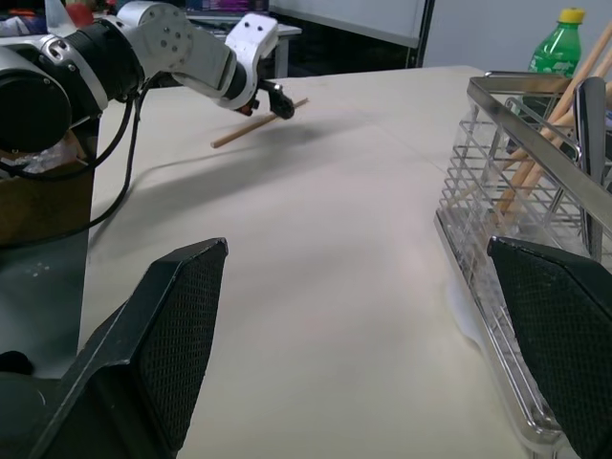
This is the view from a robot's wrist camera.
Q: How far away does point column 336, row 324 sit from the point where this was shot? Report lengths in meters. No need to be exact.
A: 0.27
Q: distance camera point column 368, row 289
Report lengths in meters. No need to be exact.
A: 0.30
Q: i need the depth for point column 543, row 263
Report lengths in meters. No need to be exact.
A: 0.08
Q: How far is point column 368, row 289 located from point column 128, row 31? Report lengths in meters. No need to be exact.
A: 0.29
